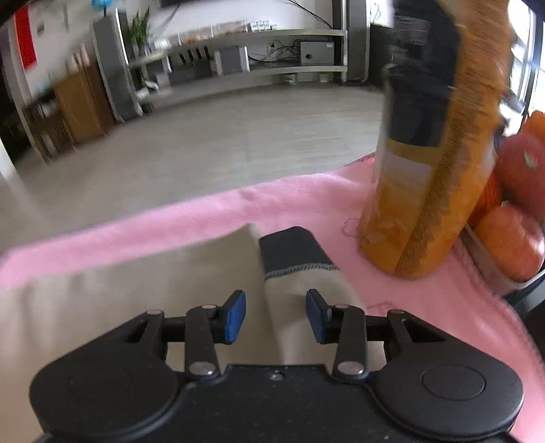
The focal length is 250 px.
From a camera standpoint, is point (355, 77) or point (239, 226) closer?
point (239, 226)

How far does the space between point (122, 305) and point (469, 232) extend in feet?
1.04

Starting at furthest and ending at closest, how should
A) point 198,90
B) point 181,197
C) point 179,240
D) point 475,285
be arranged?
point 198,90, point 181,197, point 179,240, point 475,285

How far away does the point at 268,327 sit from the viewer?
0.17 meters

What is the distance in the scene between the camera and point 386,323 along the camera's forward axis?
0.08 meters

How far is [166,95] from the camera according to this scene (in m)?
1.59

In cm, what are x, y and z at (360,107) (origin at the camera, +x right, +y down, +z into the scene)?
(54.2, -83.9, 144.8)

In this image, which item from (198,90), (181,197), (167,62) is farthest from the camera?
(198,90)

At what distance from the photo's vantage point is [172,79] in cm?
156.4

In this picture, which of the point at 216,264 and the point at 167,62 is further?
the point at 167,62

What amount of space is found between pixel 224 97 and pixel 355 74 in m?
1.08

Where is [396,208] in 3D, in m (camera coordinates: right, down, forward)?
(0.087, -0.019, 0.170)

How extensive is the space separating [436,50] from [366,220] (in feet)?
0.48

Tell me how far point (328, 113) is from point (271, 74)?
64.0cm

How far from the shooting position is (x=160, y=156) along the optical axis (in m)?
1.18

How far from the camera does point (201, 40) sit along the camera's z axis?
1351 mm

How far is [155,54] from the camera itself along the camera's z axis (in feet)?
4.38

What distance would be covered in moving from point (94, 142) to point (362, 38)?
2.27 meters

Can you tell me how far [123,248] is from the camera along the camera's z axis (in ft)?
0.75

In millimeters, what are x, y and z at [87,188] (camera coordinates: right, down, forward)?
(-1033, -251, 1076)

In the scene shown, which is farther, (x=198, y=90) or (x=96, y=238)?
(x=198, y=90)

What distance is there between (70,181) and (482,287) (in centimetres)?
186.3

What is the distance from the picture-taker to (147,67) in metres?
1.44
